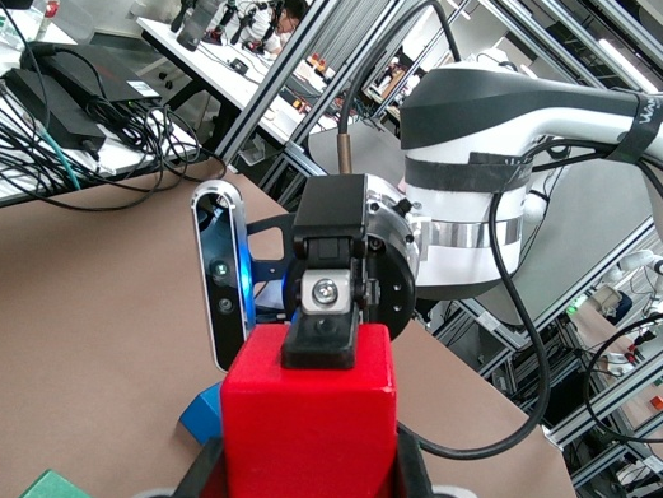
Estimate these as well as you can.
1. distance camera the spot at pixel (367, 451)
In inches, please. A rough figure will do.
Approximately 5in.
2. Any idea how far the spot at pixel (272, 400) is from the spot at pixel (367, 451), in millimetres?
Somewhere around 29mm.
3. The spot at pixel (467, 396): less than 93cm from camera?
no
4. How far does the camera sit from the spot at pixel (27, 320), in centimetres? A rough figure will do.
I'd say 57cm.
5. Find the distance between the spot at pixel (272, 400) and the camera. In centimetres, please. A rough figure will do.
Around 13cm.
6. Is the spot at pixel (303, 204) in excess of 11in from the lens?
no
